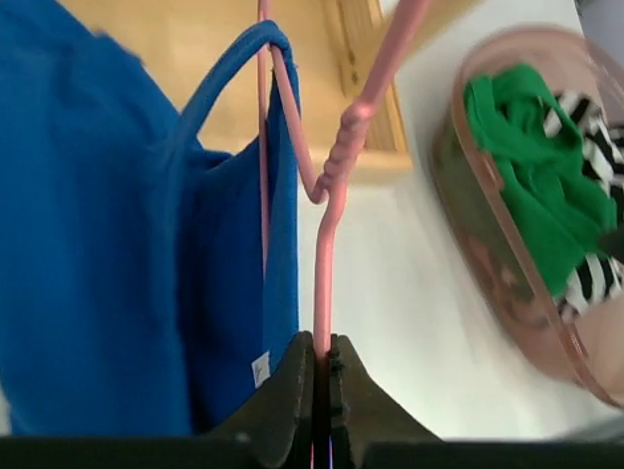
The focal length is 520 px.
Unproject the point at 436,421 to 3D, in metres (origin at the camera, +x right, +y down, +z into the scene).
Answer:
(0.124, 0.187, 0.501)

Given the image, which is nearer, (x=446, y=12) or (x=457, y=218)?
(x=446, y=12)

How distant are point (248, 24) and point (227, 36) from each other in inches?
1.19

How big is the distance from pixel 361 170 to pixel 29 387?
326mm

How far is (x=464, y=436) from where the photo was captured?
0.510 metres

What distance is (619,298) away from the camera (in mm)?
654

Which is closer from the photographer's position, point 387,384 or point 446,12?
point 446,12

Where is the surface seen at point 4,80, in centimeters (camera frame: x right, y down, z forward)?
(-21.4, -10.7, 37.4)

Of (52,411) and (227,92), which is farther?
(227,92)

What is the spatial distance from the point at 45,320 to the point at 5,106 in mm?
150

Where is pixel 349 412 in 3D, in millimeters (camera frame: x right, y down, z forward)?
(6, 29, 82)

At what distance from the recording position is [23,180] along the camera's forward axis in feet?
1.180

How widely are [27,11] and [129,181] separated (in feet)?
0.527

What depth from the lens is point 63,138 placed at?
14.88 inches

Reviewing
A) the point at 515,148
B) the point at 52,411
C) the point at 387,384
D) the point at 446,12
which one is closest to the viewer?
the point at 52,411

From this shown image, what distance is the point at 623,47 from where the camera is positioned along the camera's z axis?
2.906 feet

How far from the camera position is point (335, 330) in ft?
1.560

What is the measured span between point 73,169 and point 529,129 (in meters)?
0.440

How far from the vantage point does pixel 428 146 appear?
60.3cm

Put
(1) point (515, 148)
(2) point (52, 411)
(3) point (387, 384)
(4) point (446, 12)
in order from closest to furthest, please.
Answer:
1. (2) point (52, 411)
2. (4) point (446, 12)
3. (3) point (387, 384)
4. (1) point (515, 148)

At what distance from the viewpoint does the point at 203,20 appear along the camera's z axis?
496 mm

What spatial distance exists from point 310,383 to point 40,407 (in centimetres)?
30.0

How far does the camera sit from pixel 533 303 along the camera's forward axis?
50.5cm
